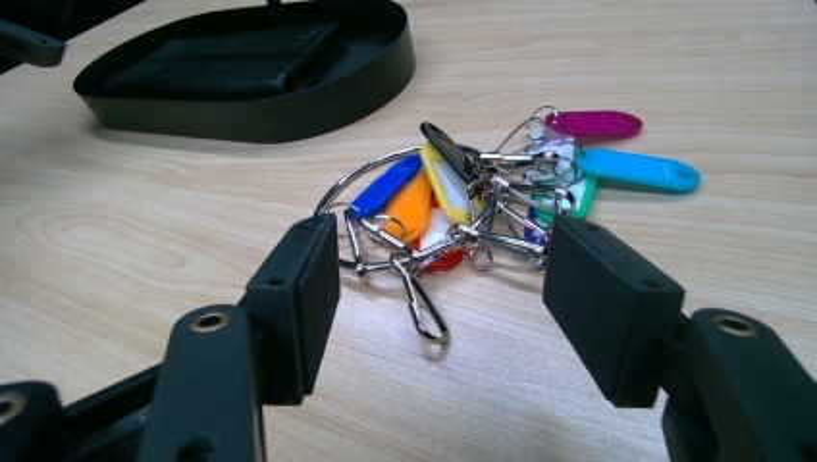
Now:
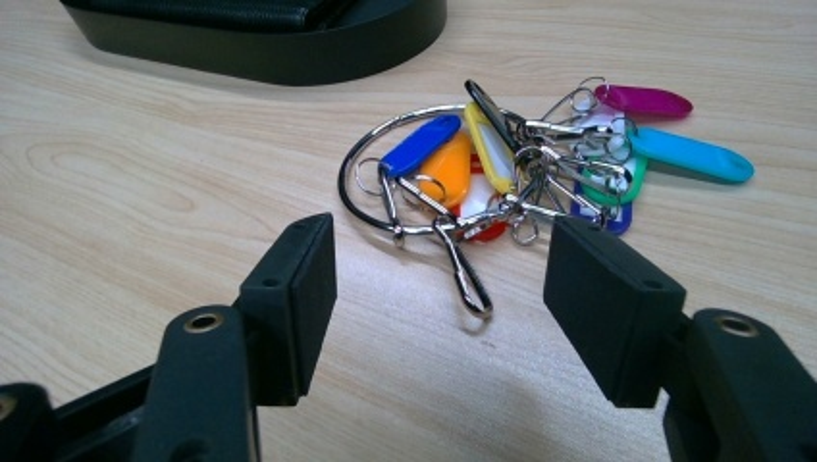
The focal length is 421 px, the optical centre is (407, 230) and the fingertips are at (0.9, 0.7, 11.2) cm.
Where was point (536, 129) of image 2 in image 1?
[491, 161]
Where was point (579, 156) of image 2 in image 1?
[527, 182]
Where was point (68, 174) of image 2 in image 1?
[77, 243]
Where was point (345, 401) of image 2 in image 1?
[311, 432]
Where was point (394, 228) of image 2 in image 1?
[357, 266]
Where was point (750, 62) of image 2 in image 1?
[699, 76]
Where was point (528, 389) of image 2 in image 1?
[481, 409]
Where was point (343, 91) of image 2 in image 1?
[321, 143]
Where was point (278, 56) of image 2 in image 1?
[259, 118]
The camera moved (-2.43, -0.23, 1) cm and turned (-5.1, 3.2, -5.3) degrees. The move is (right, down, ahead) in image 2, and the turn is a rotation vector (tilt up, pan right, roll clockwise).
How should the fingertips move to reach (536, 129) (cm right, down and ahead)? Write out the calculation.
In image 1: (491, 161)
Lens distortion: small
With the camera's turn undone = (491, 161) rotated by (5.1, -3.2, 5.3) degrees = (476, 130)
Disparity in x = 476 - 536 = -60 px
Pixels from centre = 476 - 407 = 69 px
Depth = (focal length * move right - pixels from centre * move ahead) / disparity = (421 * (-2.43) - 69 * 1) / (-60) = (-1023.03 - 69) / (-60) = -1092.03 / (-60) = 18.2 cm
Right of the camera = (x - centre x) * depth / focal length = (536 - 407) * 18.2 / 421 = 5.6 cm
Down from the camera = (y - centre y) * depth / focal length = (129 - 230) * 18.2 / 421 = -4.4 cm
From the fingertips = (right, down, depth) - fingertips = (5.6, -4.4, 18.2) - (0.9, 0.7, 11.2) = (4.7, -5.1, 7.0) cm
Would the fingertips close on that exact spot? no
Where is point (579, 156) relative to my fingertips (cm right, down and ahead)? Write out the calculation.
In image 1: (527, 182)
Lens distortion: small
With the camera's turn undone = (527, 182) rotated by (5.1, -3.2, 5.3) degrees = (509, 155)
Disparity in x = 509 - 579 = -70 px
Pixels from centre = 509 - 407 = 102 px
Depth = (focal length * move right - pixels from centre * move ahead) / disparity = (421 * (-2.43) - 102 * 1) / (-70) = (-1023.03 - 102) / (-70) = -1125.03 / (-70) = 16.1 cm
Right of the camera = (x - centre x) * depth / focal length = (579 - 407) * 16.1 / 421 = 6.6 cm
Down from the camera = (y - centre y) * depth / focal length = (156 - 230) * 16.1 / 421 = -2.8 cm
From the fingertips = (right, down, depth) - fingertips = (6.6, -2.8, 16.1) - (0.9, 0.7, 11.2) = (5.7, -3.5, 4.9) cm
Would the fingertips close on that exact spot? no
